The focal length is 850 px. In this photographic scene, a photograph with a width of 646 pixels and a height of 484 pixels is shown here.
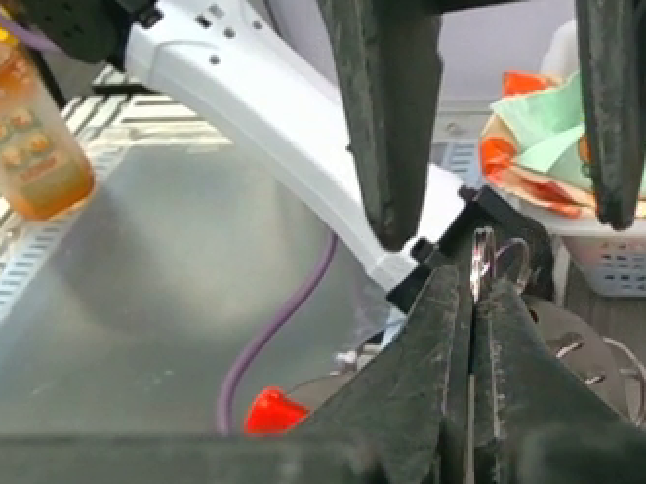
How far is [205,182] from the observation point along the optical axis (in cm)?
81.9

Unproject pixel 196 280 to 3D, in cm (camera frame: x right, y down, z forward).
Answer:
(-9.9, 3.0, 72.6)

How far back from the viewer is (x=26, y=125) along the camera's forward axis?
2.541 ft

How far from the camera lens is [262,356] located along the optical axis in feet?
2.114

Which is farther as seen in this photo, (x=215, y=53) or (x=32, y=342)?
(x=32, y=342)

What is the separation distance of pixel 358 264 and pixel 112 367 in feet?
0.651

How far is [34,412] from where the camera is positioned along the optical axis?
2.208 feet

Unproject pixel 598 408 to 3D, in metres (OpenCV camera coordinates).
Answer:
(0.028, 0.017, 0.085)

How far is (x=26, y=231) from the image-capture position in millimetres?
843

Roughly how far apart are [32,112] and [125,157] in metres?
0.132

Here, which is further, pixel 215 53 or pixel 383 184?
pixel 215 53

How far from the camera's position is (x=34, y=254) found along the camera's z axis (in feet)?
2.667

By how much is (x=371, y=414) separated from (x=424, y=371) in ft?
0.045

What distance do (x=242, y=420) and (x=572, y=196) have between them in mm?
274

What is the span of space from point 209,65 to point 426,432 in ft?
1.300

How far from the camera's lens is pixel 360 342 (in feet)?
2.037

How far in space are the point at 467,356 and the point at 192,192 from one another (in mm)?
725

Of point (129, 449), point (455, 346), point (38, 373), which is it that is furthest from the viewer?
point (38, 373)

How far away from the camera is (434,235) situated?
453 mm

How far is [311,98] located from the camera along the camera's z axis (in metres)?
0.461

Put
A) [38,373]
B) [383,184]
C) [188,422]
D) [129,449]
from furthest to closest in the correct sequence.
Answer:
[38,373], [188,422], [383,184], [129,449]

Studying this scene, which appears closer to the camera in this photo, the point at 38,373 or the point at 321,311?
the point at 321,311

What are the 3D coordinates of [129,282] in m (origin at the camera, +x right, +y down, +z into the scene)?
(-0.155, 0.032, 0.748)
